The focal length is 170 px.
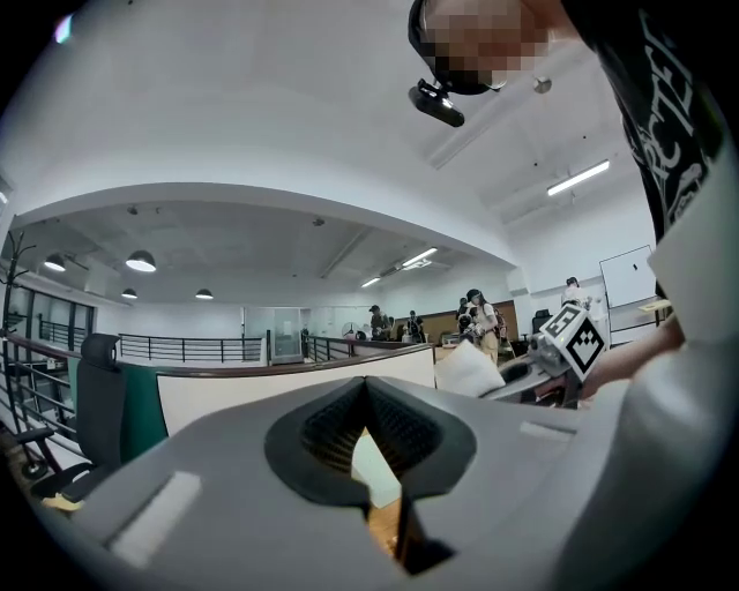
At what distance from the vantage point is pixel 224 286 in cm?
503.0

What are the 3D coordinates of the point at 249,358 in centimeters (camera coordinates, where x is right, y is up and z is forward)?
(-494.9, -267.4, 613.5)

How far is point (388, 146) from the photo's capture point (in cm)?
187.5

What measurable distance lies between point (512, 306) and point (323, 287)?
21.046ft

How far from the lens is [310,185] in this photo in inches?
47.63

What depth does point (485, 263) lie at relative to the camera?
4640 millimetres

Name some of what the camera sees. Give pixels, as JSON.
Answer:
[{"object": "cloth", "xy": [468, 373]}]

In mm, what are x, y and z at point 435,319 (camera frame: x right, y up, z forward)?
(2275, -873, 5750)

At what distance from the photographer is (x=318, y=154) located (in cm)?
131.7

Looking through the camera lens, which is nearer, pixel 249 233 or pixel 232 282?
pixel 249 233

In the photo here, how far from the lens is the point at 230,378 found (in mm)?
708

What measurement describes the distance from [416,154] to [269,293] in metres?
6.041

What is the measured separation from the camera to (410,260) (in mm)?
4852

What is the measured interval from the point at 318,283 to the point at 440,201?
555.9cm

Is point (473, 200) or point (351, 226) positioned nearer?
point (473, 200)

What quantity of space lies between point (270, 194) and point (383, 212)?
97.0 cm

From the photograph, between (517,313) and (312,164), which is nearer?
(312,164)

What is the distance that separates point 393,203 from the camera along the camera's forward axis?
5.354 feet
